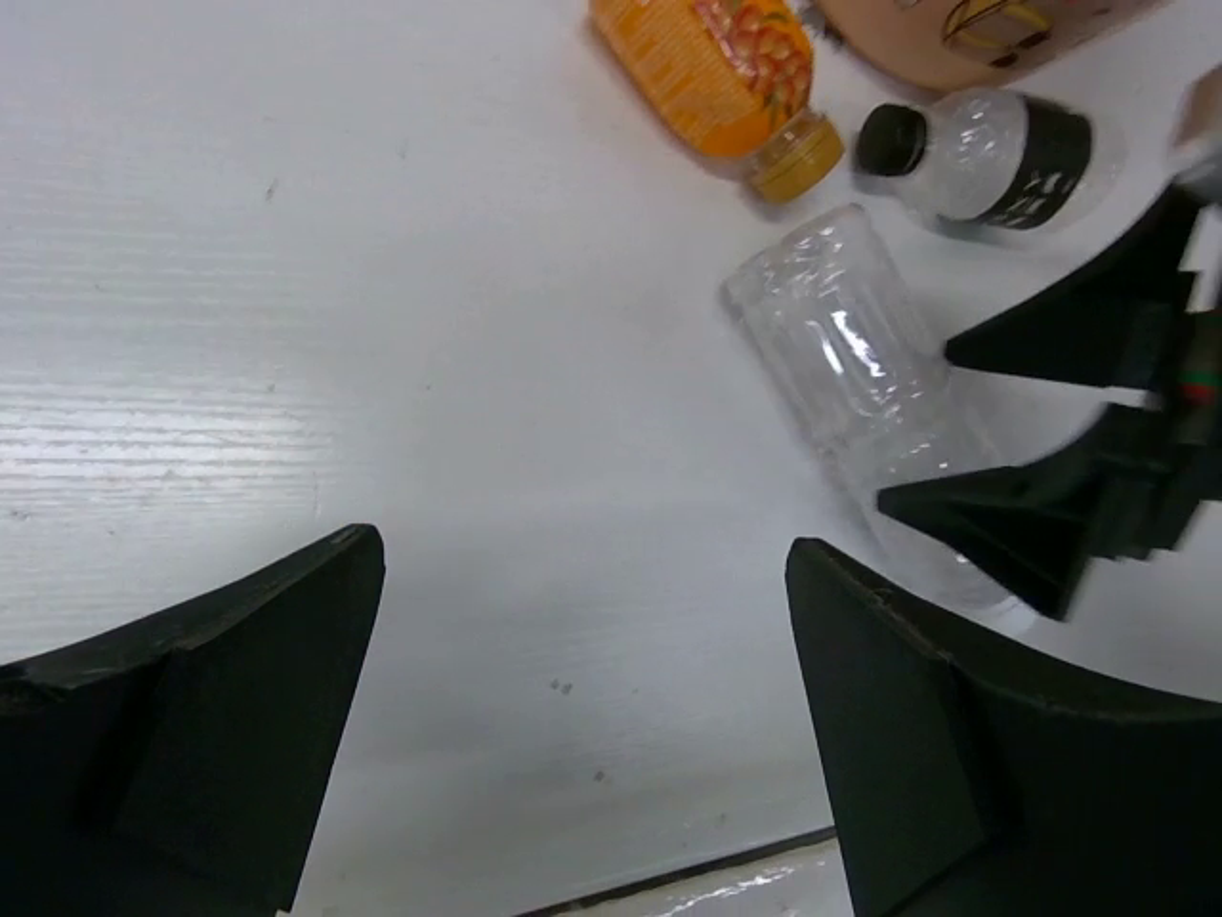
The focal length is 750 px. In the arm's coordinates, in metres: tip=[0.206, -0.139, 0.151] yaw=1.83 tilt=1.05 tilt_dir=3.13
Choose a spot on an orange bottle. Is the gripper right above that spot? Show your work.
Orange bottle: pixel (716, 58)
Spot straight below the gripper: (432, 546)
Error right in the picture ≈ 0.089 m
Error up in the picture ≈ 0.185 m
Picture right, in the arm's axes = (cos(yaw), sin(yaw)) = (cos(1.83), sin(1.83)) = (-0.256, 0.967)
Picture up, in the arm's axes = (-sin(yaw), cos(yaw)) = (-0.967, -0.256)
Move = error right × picture right + error up × picture up = 0.089 × (-0.256, 0.967) + 0.185 × (-0.967, -0.256) = (-0.202, 0.039) m
Goal = tip + move = (0.206, -0.139) + (-0.202, 0.039) = (0.004, -0.100) m
Distance to move = √((-0.202)² + 0.039²) = 0.206 m
Lined up (within 0.02 m)? 0.206 ≥ 0.02, so no
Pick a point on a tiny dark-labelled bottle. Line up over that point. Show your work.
Tiny dark-labelled bottle: pixel (995, 165)
Spot straight below the gripper: (432, 546)
Error right in the picture ≈ 0.245 m
Error up in the picture ≈ 0.179 m
Picture right, in the arm's axes = (cos(yaw), sin(yaw)) = (cos(1.83), sin(1.83)) = (-0.256, 0.967)
Picture up, in the arm's axes = (-sin(yaw), cos(yaw)) = (-0.967, -0.256)
Move = error right × picture right + error up × picture up = 0.245 × (-0.256, 0.967) + 0.179 × (-0.967, -0.256) = (-0.236, 0.191) m
Goal = tip + move = (0.206, -0.139) + (-0.236, 0.191) = (-0.030, 0.052) m
Distance to move = √((-0.236)² + 0.191²) = 0.304 m
Lined up to begin with (within 0.02 m)? 0.304 ≥ 0.02, so no
